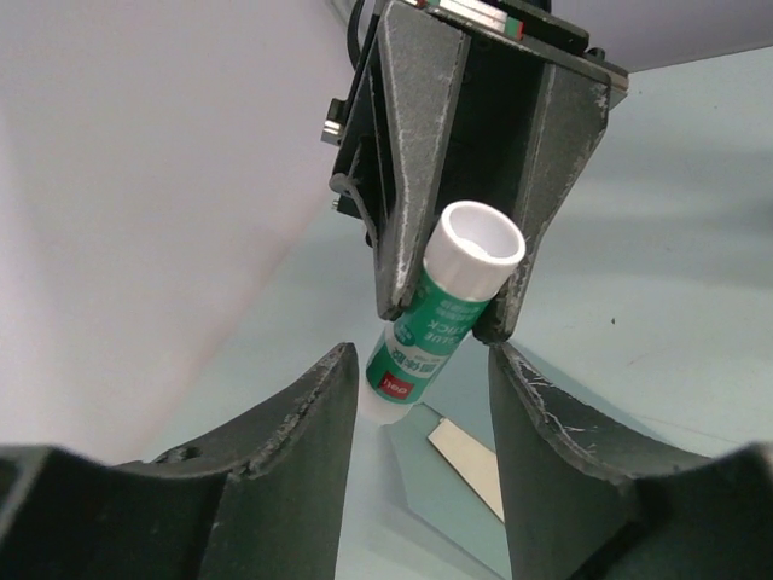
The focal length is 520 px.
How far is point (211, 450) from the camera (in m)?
0.074
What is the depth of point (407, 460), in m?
0.435
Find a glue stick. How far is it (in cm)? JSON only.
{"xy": [474, 253], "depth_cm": 11.2}
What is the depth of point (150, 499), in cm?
4.5
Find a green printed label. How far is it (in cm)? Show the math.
Position in the image: (417, 344)
Opposite edges: (395, 322), (447, 357)
Span in the image = √((447 − 395)² + (357 − 322)²) = 63 px
Actual span ≈ 1.6 cm
Depth = focal length × actual span / span in the image = 520 × 1.6 / 63 = 13.2 cm
